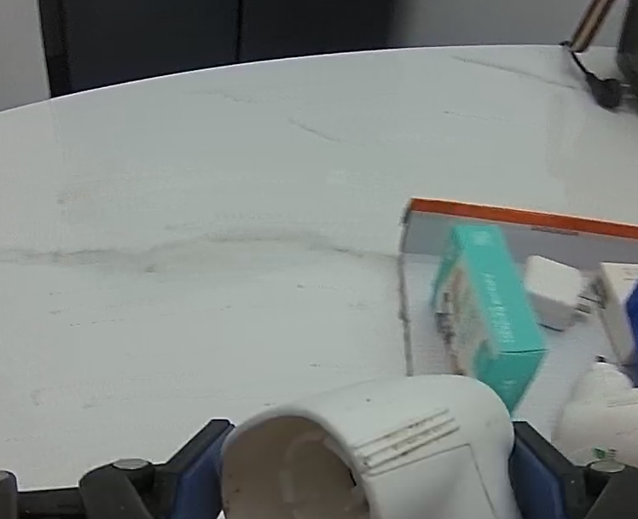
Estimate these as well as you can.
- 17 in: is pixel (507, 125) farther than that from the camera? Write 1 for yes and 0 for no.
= 1
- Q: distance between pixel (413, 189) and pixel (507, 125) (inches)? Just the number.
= 6.5
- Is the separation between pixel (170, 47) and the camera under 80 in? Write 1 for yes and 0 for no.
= 1
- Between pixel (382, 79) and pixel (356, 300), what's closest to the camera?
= pixel (356, 300)
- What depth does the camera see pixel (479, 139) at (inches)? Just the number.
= 23.2
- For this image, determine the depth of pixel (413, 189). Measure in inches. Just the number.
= 20.5
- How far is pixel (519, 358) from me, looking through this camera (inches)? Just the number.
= 12.5
